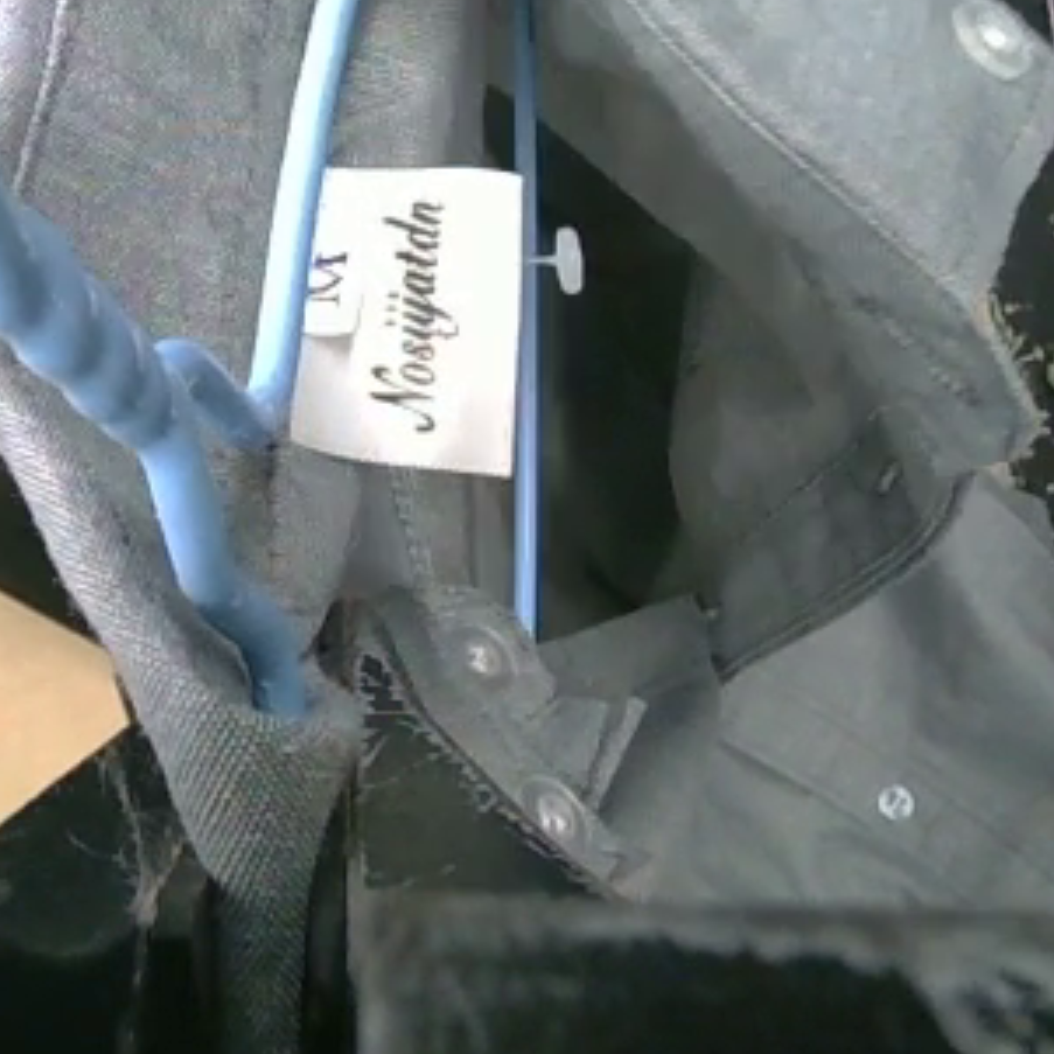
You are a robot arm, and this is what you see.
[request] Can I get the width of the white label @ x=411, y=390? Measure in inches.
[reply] 0.8 in, roughly.
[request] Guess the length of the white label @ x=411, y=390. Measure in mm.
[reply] I'd put the white label @ x=411, y=390 at 30 mm.
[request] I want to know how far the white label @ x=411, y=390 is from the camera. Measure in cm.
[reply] 13.5 cm.
